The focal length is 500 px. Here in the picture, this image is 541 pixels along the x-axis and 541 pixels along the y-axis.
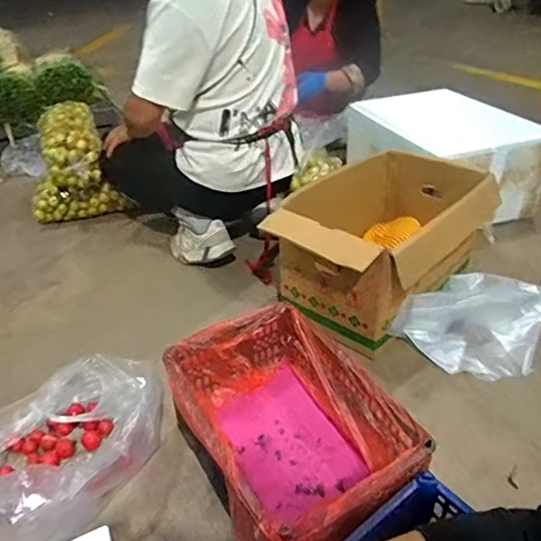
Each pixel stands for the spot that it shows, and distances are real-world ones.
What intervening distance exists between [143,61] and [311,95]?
3.459 feet

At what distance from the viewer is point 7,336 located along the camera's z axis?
1277 millimetres

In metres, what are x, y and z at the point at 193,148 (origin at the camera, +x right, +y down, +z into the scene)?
(-0.206, -0.324, 1.325)

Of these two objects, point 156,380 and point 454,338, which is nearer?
point 156,380

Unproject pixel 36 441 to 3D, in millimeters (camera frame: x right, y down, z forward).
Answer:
(-479, 351, 1012)

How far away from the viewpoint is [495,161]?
1538 millimetres

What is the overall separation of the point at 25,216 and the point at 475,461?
1685mm

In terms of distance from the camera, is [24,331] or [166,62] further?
[24,331]

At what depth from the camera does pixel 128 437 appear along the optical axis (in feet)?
2.880

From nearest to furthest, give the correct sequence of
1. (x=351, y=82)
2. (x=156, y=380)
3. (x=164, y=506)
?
(x=164, y=506) < (x=156, y=380) < (x=351, y=82)

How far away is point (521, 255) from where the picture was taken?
1690 mm

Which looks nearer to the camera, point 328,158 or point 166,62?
point 166,62

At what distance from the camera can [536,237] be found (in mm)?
1690

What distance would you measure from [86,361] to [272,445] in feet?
1.388

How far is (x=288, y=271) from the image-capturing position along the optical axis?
49.83 inches

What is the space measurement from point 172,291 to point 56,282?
0.375m

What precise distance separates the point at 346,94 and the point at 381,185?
64.1cm

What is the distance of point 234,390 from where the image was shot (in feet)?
3.475

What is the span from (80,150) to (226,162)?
25.07 inches

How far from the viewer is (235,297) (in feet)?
4.839

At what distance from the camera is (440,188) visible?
1.453 m

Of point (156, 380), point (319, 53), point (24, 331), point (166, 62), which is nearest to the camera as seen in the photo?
point (156, 380)

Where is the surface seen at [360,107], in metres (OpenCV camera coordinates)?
(0.341, -0.618, 1.891)
